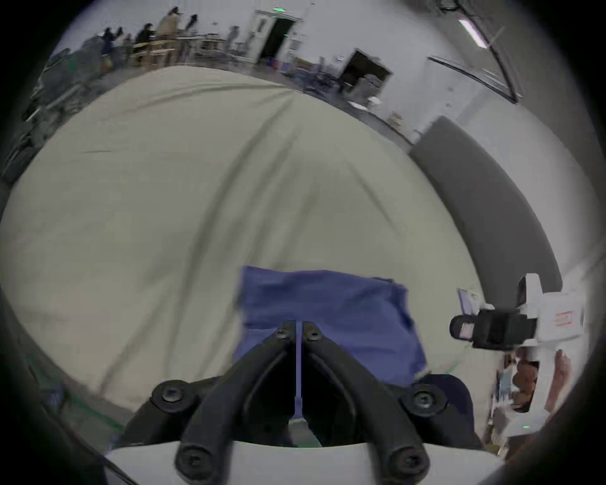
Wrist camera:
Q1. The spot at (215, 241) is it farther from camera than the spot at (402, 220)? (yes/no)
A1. no

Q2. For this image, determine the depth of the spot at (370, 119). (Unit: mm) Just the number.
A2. 4759

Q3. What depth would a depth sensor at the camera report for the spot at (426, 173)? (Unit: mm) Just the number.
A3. 1105

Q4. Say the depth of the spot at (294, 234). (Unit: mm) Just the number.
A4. 284

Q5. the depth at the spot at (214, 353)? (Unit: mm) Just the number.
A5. 157

